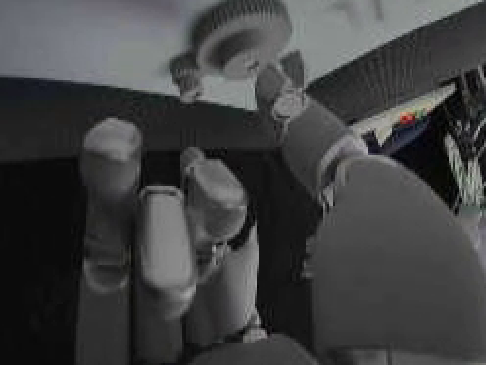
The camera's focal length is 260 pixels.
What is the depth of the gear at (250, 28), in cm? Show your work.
Actual size ≈ 5.6 cm
Edges: (196, 63), (285, 6)
Size in pixels = √((285 − 196)² + (63 − 6)²) = 106 px
Distance = focal length × actual size ÷ size in pixels = 260 × 5.6 ÷ 106 = 13.7 cm
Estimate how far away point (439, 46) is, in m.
0.284
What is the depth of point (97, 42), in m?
0.108
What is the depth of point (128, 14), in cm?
10.2
